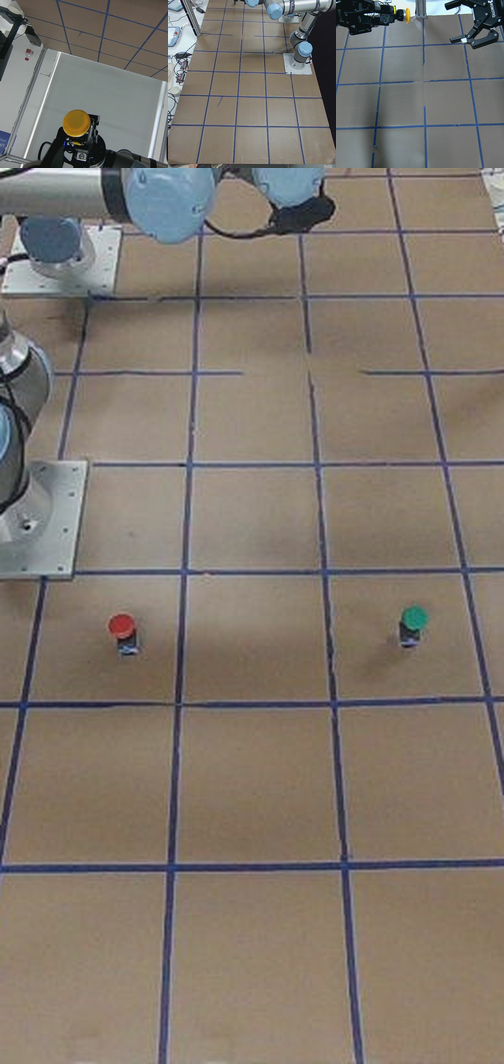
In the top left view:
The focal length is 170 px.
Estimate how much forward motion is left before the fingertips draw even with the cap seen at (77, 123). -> Around 15.3 cm forward.
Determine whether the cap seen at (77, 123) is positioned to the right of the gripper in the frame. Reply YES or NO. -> NO
